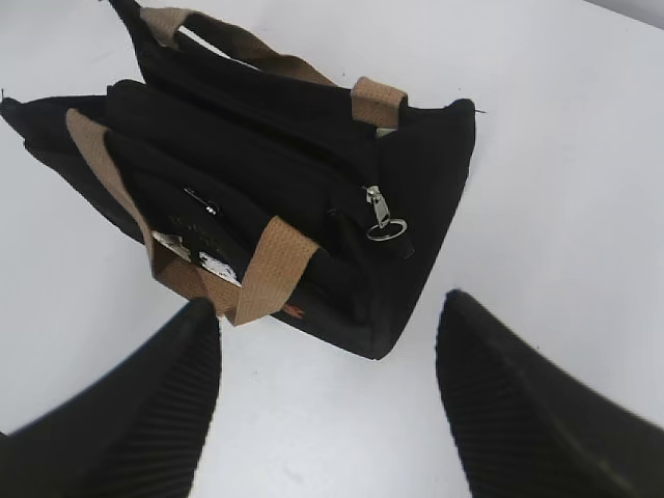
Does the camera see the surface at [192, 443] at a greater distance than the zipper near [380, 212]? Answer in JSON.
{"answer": false}
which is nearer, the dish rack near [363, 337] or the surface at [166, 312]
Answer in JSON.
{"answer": null}
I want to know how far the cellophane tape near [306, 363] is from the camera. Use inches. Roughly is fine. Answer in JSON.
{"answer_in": null}
